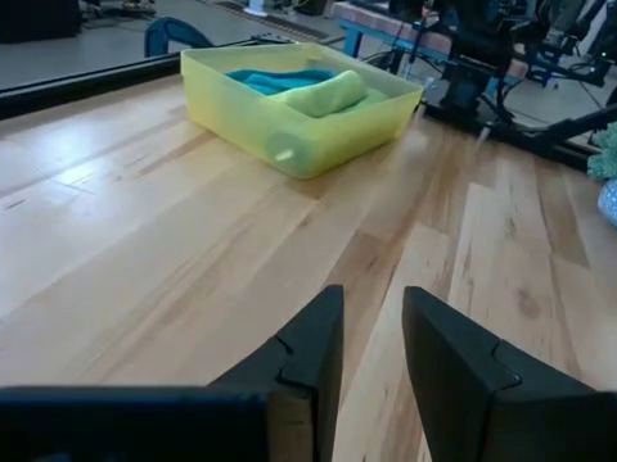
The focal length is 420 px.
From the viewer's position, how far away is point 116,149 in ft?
1.251

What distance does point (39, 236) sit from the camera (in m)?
0.276

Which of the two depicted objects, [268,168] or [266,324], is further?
[268,168]

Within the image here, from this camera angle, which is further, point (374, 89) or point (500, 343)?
point (374, 89)

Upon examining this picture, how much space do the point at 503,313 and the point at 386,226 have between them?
122 mm

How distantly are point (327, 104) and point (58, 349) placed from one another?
13.82 inches

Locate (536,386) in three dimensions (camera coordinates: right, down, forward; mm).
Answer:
(33, 22, 56)

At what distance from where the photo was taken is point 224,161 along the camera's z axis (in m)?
0.405

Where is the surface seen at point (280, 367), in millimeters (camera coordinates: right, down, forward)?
(-4, 21, 64)

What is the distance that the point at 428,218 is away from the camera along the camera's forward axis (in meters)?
0.396

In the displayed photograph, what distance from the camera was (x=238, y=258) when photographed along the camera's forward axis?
29.7cm

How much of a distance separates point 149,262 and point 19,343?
3.22 inches

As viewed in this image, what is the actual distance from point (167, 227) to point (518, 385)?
0.932ft

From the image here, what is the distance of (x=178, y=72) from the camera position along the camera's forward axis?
566 mm

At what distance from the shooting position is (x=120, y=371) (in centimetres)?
21.1

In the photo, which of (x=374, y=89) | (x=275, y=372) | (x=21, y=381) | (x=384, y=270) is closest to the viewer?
(x=275, y=372)

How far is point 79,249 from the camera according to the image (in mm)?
274
